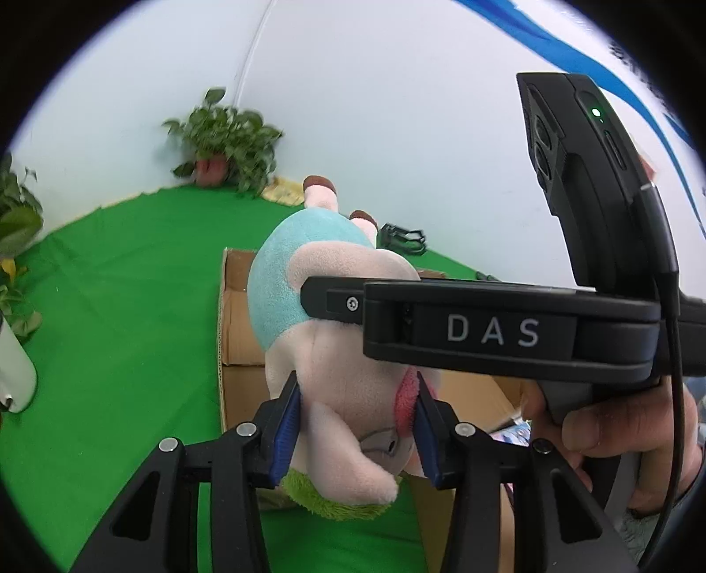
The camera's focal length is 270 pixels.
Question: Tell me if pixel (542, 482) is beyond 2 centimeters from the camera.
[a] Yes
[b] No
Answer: [a] Yes

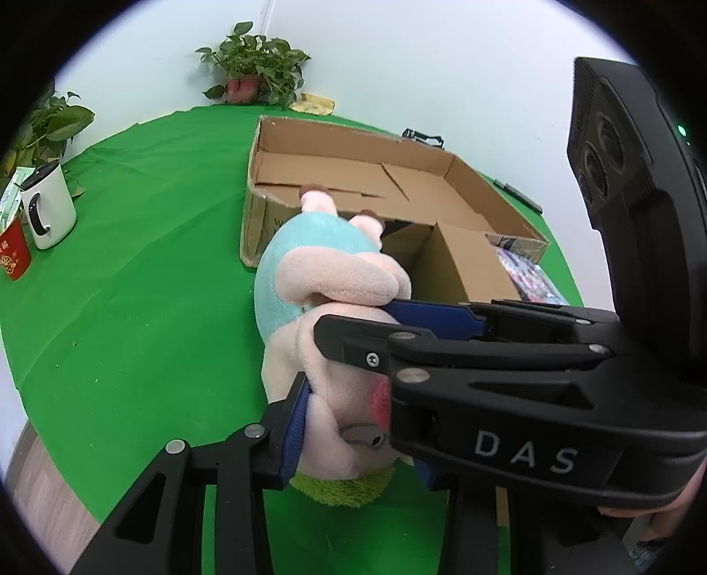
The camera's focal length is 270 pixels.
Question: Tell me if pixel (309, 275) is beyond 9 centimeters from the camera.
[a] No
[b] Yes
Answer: [b] Yes

